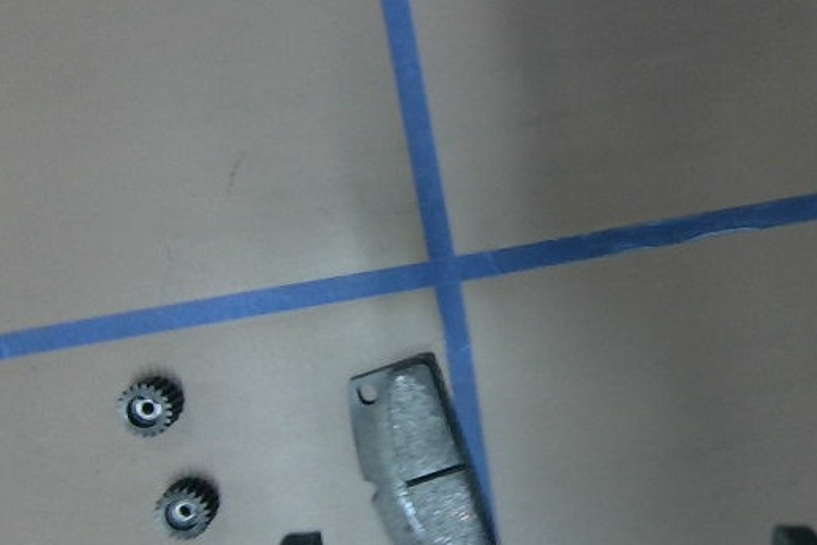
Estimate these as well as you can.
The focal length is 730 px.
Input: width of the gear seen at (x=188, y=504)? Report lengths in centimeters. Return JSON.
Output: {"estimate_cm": 2.4}
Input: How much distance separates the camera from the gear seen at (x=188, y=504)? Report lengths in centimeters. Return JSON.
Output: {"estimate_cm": 28.2}
